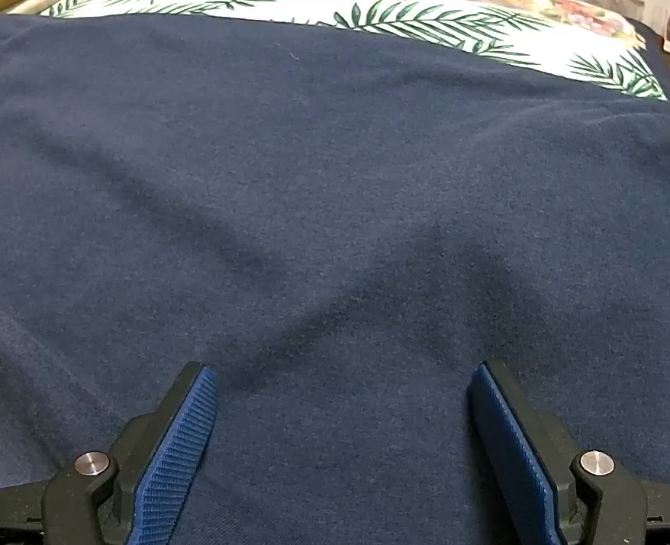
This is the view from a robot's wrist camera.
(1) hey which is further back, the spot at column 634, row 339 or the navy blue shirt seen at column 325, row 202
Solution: navy blue shirt seen at column 325, row 202
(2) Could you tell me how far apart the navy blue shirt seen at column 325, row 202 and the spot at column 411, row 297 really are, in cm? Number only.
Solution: 4.8
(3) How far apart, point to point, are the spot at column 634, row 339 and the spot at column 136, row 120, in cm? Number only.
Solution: 21.5
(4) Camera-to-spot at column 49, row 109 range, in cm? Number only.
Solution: 20.7
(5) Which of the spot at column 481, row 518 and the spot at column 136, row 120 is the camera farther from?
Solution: spot at column 136, row 120
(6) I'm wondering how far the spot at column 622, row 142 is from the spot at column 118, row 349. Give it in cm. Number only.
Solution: 19.4
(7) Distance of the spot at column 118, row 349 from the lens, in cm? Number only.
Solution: 12.6
